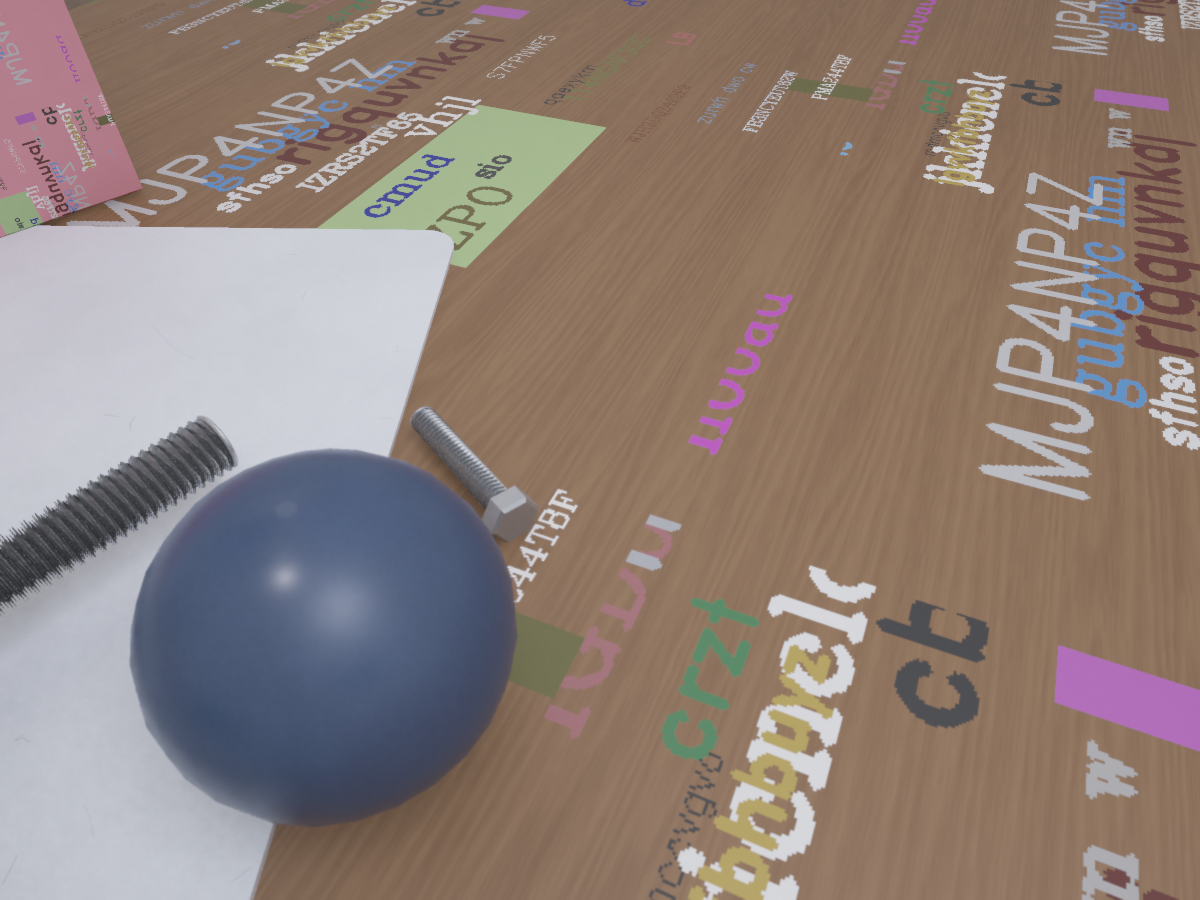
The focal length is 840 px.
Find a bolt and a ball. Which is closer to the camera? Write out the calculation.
Bolt: pixel (486, 489), depth: about 21.7 cm
Ball: pixel (323, 637), depth: about 12.5 cm
Depths: 12.5 < 21.7
Answer: ball
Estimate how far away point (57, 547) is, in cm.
18.5
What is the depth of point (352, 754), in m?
0.128
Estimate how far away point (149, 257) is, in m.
0.312
